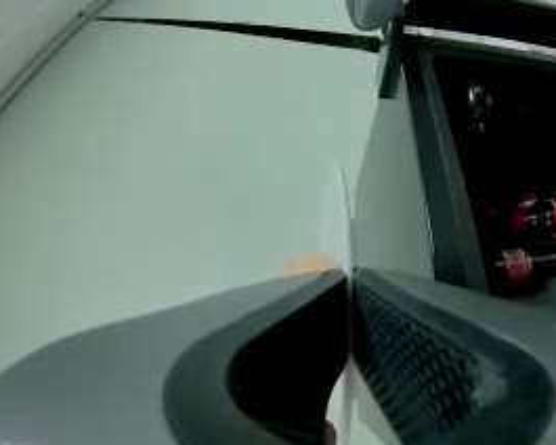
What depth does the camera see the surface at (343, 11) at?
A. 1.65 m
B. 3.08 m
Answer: A.
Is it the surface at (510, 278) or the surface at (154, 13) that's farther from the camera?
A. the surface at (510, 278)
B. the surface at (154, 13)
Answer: B.
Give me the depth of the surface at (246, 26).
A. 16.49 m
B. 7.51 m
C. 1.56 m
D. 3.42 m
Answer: C.
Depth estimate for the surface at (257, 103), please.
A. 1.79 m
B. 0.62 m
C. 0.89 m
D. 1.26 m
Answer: D.
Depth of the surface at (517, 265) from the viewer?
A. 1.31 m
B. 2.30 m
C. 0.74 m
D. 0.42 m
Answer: D.
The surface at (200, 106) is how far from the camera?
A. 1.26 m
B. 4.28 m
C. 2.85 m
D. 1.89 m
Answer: A.
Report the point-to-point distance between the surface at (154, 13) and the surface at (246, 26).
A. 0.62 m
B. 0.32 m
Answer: A.
